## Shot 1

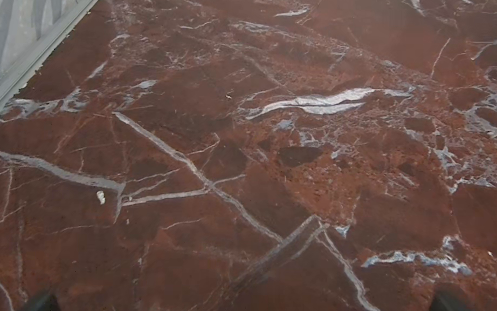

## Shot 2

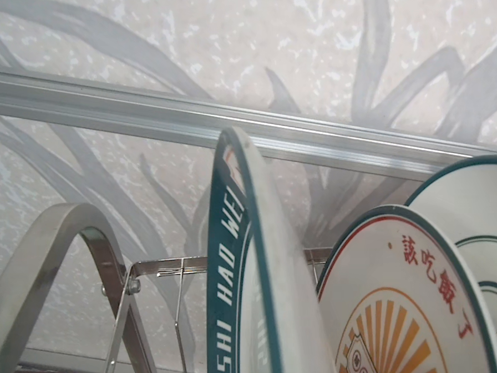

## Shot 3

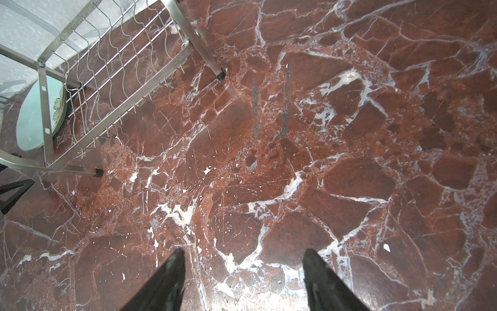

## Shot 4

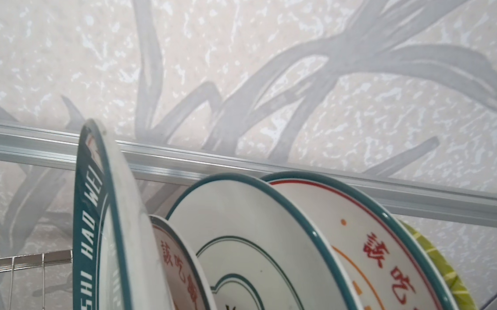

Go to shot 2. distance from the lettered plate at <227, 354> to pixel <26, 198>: 379 mm.
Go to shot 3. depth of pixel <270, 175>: 247 mm.
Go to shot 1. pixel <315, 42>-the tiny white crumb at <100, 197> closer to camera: The tiny white crumb at <100, 197>.
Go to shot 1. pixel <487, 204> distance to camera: 217 mm.
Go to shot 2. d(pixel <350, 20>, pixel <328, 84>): 51 mm.
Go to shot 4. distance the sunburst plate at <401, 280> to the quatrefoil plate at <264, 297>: 64 mm.
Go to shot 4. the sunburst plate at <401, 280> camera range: 157 mm.
